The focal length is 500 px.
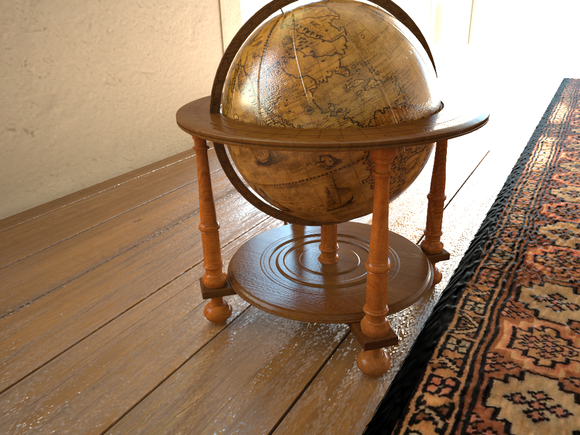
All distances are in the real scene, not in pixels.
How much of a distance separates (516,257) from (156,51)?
3.57 meters

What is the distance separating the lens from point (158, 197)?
3.95 meters

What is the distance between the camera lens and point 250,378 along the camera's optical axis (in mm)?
2026

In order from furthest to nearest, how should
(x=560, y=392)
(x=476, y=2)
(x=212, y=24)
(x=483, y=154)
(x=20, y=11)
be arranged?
(x=476, y=2)
(x=212, y=24)
(x=483, y=154)
(x=20, y=11)
(x=560, y=392)

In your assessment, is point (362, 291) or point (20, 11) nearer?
point (362, 291)

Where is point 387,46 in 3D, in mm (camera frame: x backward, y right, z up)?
(-1754, 341, 634)

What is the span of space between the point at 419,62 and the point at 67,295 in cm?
207

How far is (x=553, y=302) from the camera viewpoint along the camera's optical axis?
2417mm

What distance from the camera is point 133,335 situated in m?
2.32

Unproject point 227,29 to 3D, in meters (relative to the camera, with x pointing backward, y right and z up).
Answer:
(-5.56, -0.69, 2.19)

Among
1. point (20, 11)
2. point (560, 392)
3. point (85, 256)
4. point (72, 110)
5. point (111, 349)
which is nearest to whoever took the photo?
point (560, 392)

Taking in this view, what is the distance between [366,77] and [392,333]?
95 cm

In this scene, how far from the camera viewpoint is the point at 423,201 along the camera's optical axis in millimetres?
3726

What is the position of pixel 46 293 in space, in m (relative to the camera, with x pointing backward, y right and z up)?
(-2.68, -1.30, -0.35)

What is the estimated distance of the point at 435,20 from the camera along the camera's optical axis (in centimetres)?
1543

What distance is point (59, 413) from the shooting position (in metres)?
1.88

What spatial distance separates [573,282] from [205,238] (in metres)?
1.88

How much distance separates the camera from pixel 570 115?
608 cm

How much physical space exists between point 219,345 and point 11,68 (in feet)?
8.67

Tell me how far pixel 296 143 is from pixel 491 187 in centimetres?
285

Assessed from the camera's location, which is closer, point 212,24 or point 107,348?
point 107,348

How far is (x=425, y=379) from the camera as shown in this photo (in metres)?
1.96

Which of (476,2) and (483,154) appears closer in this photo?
(483,154)
